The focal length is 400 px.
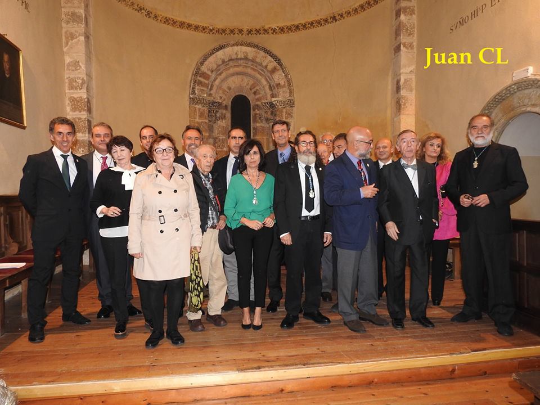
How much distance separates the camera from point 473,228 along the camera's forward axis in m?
3.37

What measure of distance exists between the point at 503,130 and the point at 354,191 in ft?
9.52

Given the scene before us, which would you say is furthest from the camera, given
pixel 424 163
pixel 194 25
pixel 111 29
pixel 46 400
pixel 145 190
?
pixel 194 25

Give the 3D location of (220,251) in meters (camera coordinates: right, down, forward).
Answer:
(-0.43, 0.43, 3.47)

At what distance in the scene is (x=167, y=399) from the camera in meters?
2.46

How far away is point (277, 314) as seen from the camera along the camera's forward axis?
3.73 m

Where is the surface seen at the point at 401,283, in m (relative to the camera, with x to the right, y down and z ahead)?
(1.12, 0.70, 3.39)

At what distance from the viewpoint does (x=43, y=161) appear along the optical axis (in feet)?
10.8

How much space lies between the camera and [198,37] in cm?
839

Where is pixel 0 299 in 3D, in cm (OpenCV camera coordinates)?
(-225, 81, 331)

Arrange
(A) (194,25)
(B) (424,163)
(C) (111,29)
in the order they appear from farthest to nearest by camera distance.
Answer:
(A) (194,25)
(C) (111,29)
(B) (424,163)

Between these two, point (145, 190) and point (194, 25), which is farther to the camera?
point (194, 25)

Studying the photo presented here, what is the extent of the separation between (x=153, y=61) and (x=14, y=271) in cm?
559

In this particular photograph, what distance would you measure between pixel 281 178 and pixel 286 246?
1.91 feet

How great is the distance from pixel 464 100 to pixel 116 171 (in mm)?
4812

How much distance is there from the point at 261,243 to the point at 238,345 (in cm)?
80

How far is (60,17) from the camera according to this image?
19.9 feet

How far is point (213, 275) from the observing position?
343 cm

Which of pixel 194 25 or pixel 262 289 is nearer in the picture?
pixel 262 289

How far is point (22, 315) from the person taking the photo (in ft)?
12.6

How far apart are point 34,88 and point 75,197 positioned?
2.68 metres

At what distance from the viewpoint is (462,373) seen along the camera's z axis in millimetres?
2752
